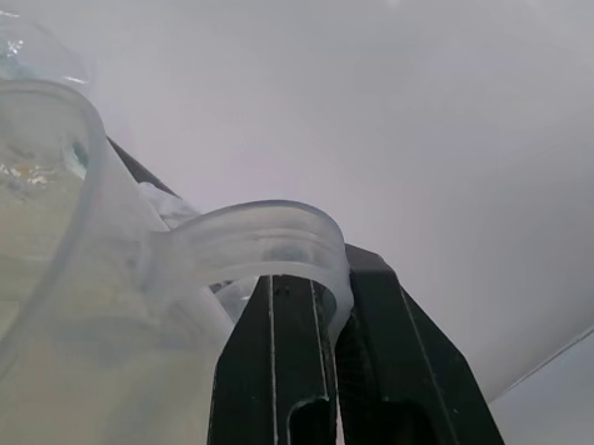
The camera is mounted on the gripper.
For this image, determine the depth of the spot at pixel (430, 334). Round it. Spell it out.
Seven centimetres
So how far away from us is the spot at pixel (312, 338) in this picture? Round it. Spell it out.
Seven centimetres
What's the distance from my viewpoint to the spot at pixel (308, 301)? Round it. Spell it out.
Seven centimetres
